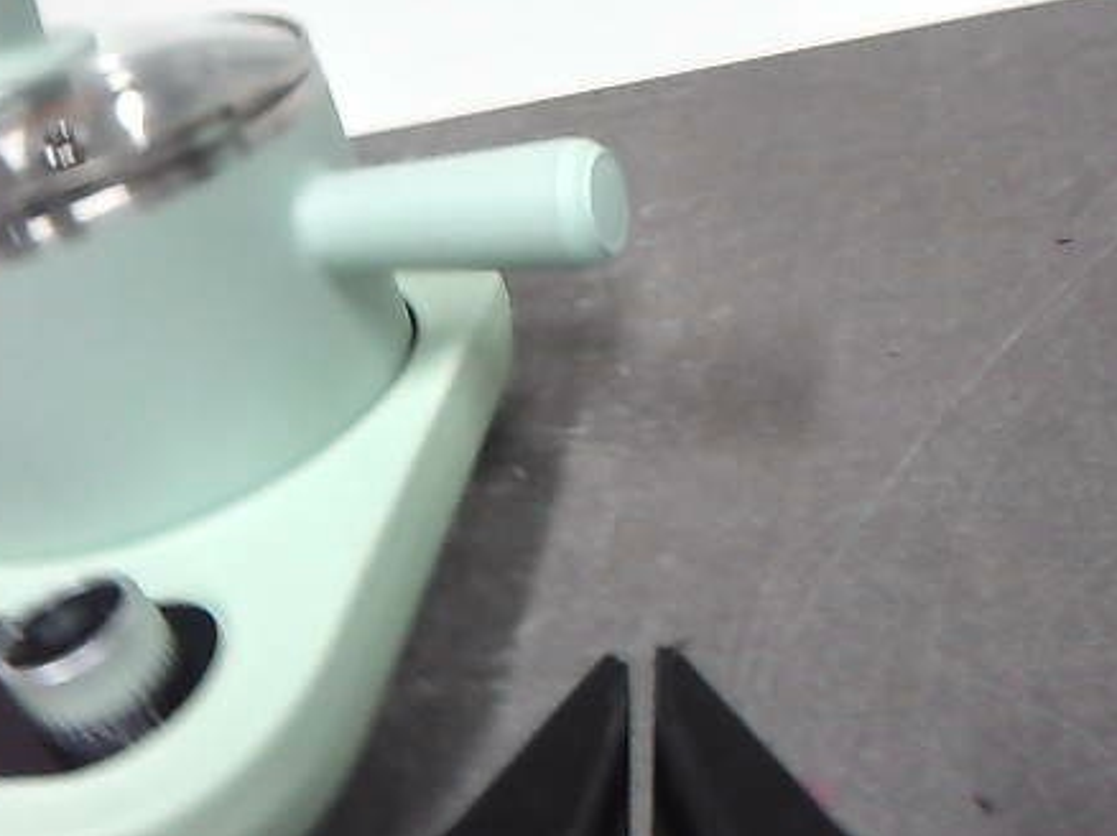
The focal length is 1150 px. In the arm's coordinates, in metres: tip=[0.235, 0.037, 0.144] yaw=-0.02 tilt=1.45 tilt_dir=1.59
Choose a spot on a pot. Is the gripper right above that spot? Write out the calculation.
Pot: pixel (118, 345)
Going straight down, the gripper lands: below the picture
Error right in the picture ~ -0.128 m
Error up in the picture ~ 0.155 m
Picture right, in the arm's axes = (cos(yaw), sin(yaw)) = (cos(-0.02), sin(-0.02)) = (1.000, -0.020)
Picture up, in the arm's axes = (-sin(yaw), cos(yaw)) = (0.020, 1.000)
Move = error right * picture right + error up * picture up = -0.128 * (1.000, -0.020) + 0.155 * (0.020, 1.000) = (-0.125, 0.158) m
Goal = tip + move = (0.235, 0.037) + (-0.125, 0.158) = (0.110, 0.195) m
Length of the move = sqrt((-0.125)**2 + 0.158**2) = 0.201 m
Lined up (within 0.02 m)? 0.201 >= 0.02, so no
